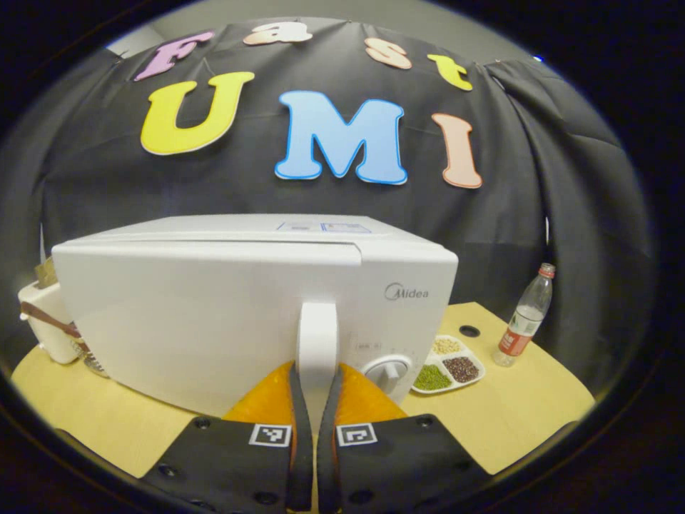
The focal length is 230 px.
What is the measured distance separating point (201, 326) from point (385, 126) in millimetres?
681

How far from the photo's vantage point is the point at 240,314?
0.135 metres

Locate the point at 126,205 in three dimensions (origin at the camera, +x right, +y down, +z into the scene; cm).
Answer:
(-58.3, -17.0, 39.9)

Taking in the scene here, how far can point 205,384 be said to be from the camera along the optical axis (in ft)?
0.503

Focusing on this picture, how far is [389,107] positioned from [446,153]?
239mm

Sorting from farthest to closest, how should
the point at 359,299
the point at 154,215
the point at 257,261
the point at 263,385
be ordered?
the point at 154,215, the point at 359,299, the point at 257,261, the point at 263,385

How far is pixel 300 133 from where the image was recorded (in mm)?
502

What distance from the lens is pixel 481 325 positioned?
0.500 metres

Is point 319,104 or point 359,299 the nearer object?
point 359,299

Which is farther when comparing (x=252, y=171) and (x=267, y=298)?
(x=252, y=171)

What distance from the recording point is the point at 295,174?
52.2cm

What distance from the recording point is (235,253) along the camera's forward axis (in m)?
0.126

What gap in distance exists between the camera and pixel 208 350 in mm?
141

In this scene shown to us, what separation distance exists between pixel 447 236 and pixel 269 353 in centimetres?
63.1

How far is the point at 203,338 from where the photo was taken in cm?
13.7

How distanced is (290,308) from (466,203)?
2.300ft

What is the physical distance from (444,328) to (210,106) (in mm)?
901

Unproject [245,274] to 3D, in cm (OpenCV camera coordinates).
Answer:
(-5.9, 1.2, 12.8)

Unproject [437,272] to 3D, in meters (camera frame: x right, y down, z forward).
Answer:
(0.068, 0.012, 0.154)

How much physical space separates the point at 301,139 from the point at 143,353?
590mm

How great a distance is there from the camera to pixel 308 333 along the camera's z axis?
12.2cm

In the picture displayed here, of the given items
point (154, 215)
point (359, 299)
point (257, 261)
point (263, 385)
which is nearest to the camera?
point (263, 385)

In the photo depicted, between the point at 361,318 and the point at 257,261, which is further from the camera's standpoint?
the point at 361,318
